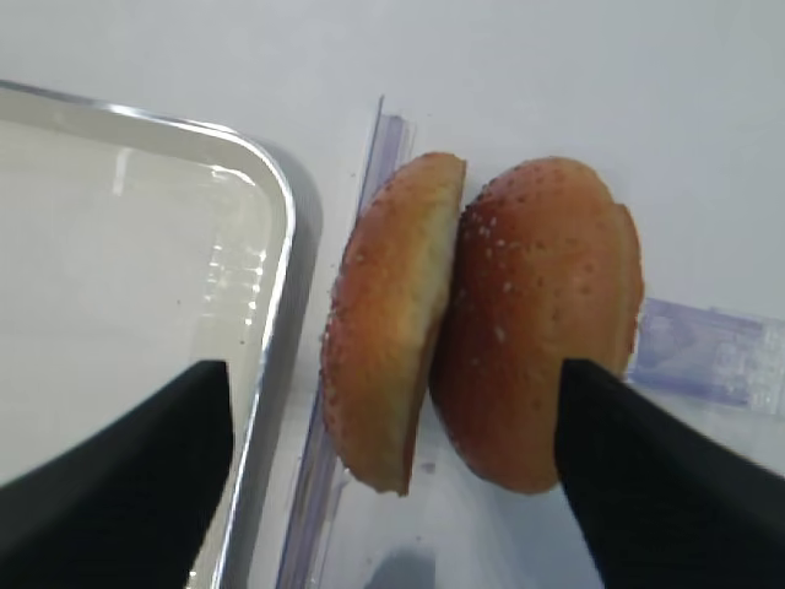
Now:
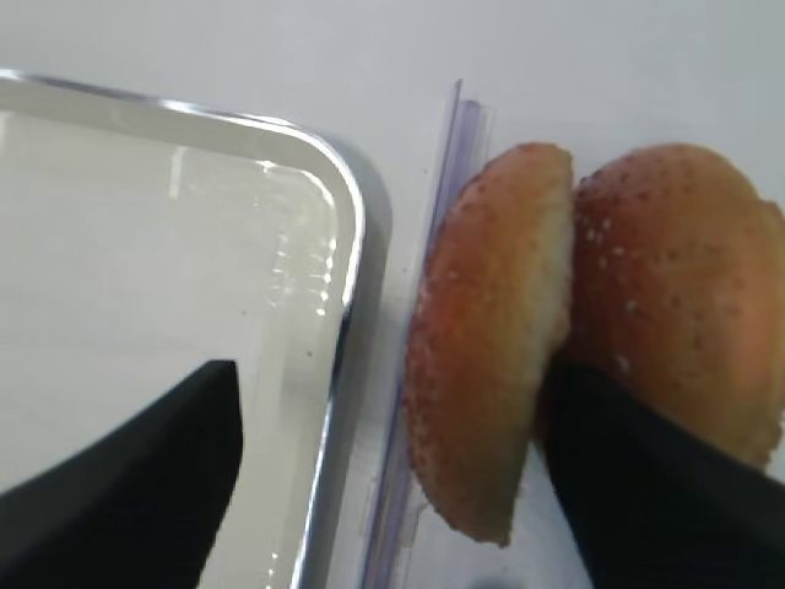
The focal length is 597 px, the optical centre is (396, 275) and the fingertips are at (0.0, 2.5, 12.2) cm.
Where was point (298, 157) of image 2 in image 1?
[236, 161]
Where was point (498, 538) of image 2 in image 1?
[397, 486]
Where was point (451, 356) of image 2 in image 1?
[356, 324]
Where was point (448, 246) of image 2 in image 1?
[359, 235]
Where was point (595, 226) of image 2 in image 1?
[485, 223]
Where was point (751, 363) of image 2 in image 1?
[597, 332]
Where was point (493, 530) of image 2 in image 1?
[392, 478]
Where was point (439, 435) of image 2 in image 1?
[344, 393]
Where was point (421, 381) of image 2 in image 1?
[332, 349]
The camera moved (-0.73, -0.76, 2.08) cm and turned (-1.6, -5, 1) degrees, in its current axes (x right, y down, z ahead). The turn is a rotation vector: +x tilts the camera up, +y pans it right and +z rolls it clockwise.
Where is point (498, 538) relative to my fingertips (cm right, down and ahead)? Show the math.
Same point in image 1: (397, 486)
Lens distortion: small
Corrected for the turn = (397, 486) rotated by (1.6, 5, -1) degrees = (453, 468)
Parallax in y = 468 - 538 = -70 px
Pixels from centre = 468 - 275 = 193 px
Depth = (focal length · move down - pixels from centre · move ahead) / parallax = (597 · (-0.76) - 193 · 2.08) / (-70) = (-453.72 - 401.44) / (-70) = -855.16 / (-70) = 12.2 cm
Right of the camera = (x - centre x) · depth / focal length = (498 - 396) · 12.2 / 597 = 2.1 cm
Down from the camera = (y - centre y) · depth / focal length = (538 - 275) · 12.2 / 597 = 5.4 cm
From the fingertips = (right, down, depth) - fingertips = (2.1, 5.4, 12.2) - (0.0, 2.5, 12.2) = (2.1, 2.9, 0.0) cm
Is that point where the fingertips would close? no
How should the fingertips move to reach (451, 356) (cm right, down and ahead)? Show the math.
Same point in image 1: (356, 324)
Lens distortion: small
Corrected for the turn = (356, 324) rotated by (1.6, 5, -1) degrees = (409, 307)
Parallax in y = 307 - 356 = -49 px
Pixels from centre = 307 - 275 = 32 px
Depth = (focal length · move down - pixels from centre · move ahead) / parallax = (597 · (-0.76) - 32 · 2.08) / (-49) = (-453.72 - 66.56) / (-49) = -520.28 / (-49) = 10.6 cm
Right of the camera = (x - centre x) · depth / focal length = (451 - 396) · 10.6 / 597 = 1.0 cm
Down from the camera = (y - centre y) · depth / focal length = (356 - 275) · 10.6 / 597 = 1.4 cm
From the fingertips = (right, down, depth) - fingertips = (1.0, 1.4, 10.6) - (0.0, 2.5, 12.2) = (1.0, -1.1, -1.6) cm
Is that point where the fingertips would close? maybe
